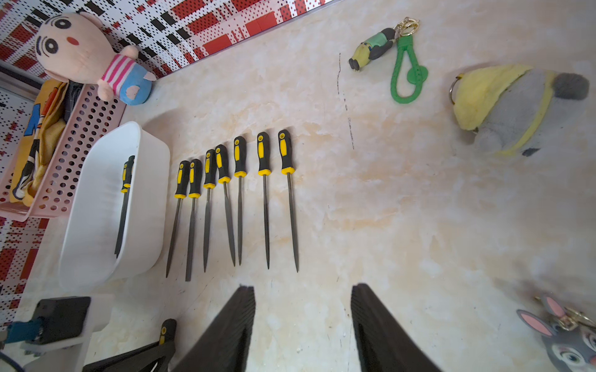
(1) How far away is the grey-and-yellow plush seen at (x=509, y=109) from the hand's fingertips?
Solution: Approximately 20.5 centimeters.
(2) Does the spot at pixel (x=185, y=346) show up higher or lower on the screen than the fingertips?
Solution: Lower.
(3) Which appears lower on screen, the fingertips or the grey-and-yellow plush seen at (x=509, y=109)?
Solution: The fingertips.
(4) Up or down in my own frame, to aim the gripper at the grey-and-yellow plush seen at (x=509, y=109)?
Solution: Up.
